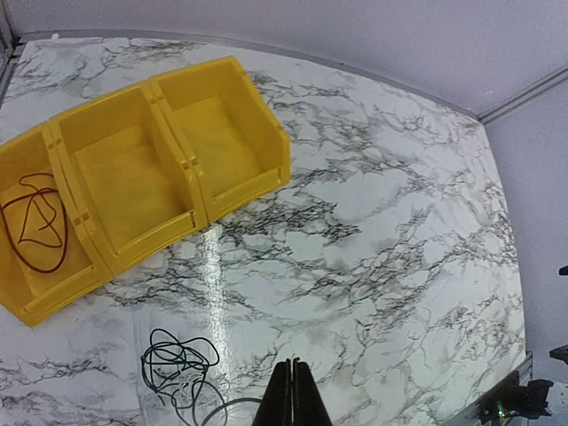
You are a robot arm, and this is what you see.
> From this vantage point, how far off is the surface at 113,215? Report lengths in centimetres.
I'd say 31.2 cm.
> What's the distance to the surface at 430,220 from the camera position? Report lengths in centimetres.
That's 52.4 cm.
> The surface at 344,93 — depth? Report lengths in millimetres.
516 mm or so.
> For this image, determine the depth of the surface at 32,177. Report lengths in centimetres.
27.2 cm from the camera.
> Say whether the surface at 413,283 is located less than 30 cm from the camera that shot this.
No
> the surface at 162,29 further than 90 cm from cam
No
